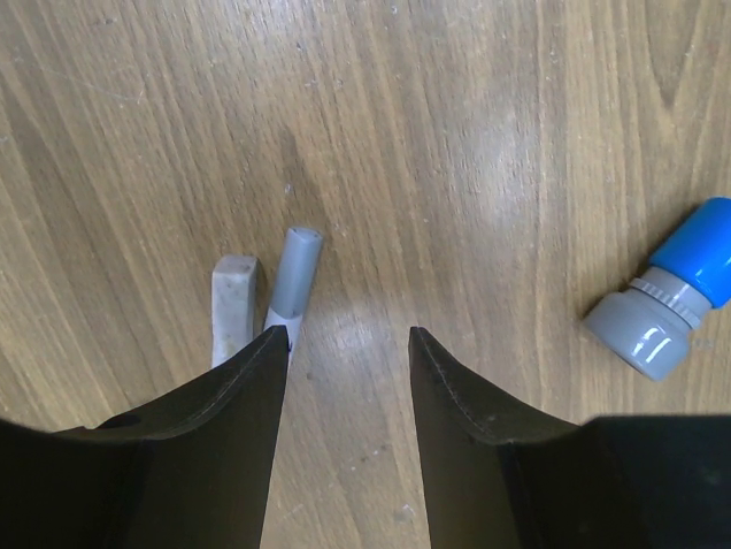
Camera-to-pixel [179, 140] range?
Around 146 millimeters.
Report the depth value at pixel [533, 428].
Around 67 millimeters.
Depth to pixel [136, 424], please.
Around 72 millimeters.
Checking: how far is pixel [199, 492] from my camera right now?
Around 72 millimeters.
